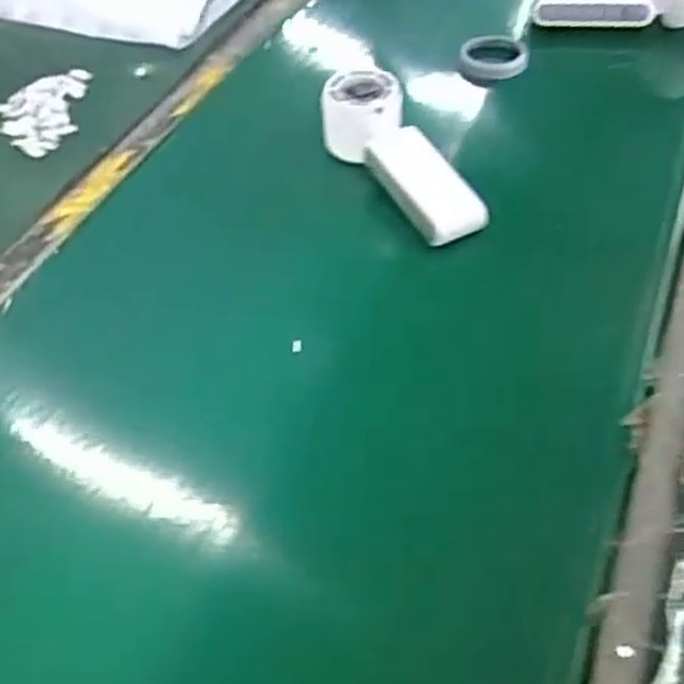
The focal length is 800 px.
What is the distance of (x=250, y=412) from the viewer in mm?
672

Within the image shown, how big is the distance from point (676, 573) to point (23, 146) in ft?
1.792

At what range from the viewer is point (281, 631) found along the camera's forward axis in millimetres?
610

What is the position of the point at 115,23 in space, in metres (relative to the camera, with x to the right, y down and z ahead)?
(-0.206, -0.291, 0.716)

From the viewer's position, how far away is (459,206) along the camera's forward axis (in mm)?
538

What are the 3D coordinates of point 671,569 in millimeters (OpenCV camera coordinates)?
(148, 101, 370)

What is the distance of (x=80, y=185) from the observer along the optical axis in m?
0.603

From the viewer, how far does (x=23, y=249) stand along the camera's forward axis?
560 mm

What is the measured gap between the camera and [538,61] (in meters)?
0.750

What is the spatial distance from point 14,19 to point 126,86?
0.175 m

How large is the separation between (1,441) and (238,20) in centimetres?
45.5

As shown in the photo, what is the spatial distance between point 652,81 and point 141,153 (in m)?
0.481

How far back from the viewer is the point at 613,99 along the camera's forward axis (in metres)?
0.795

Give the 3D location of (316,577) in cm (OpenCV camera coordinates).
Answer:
(-2.1, 18.8, 65.4)

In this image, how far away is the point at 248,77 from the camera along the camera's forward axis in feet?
2.399

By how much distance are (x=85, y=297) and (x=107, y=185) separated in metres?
0.092

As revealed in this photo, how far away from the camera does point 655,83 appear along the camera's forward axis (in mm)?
760
